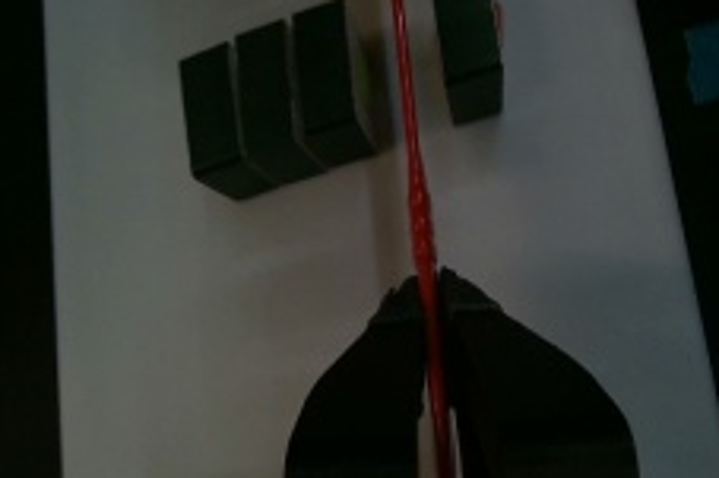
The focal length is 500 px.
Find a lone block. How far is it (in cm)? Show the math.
Location: (464, 36)
Edge pixels: (441, 38), (495, 30)
Apparent size = √((495 - 441)² + (38 - 30)²) = 55 px
Real size ≈ 1.8 cm
Depth = focal length × real size / apparent size = 500 × 1.8 / 55 = 16.4 cm
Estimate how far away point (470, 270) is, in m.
0.202
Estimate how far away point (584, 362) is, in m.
0.190
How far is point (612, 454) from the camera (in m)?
0.072
